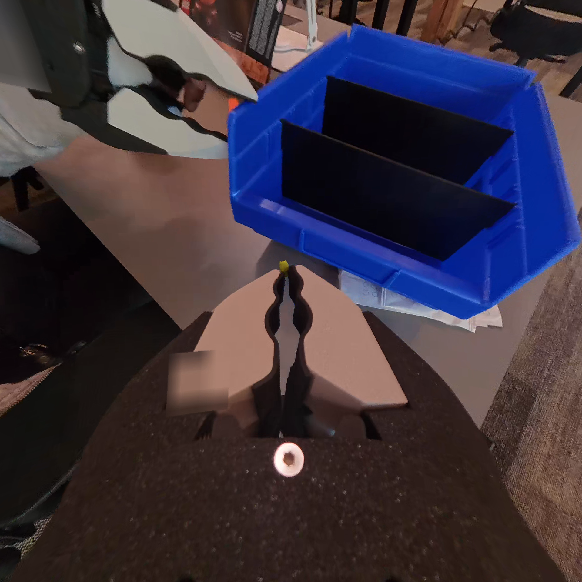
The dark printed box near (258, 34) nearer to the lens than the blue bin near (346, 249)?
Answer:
No.
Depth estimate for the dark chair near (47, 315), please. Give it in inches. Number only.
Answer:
13.1
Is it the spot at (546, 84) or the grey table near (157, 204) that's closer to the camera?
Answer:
grey table near (157, 204)
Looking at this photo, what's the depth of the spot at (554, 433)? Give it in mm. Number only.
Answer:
805
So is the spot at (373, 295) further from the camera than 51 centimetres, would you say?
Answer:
No.
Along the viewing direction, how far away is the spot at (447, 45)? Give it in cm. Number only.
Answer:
236.3
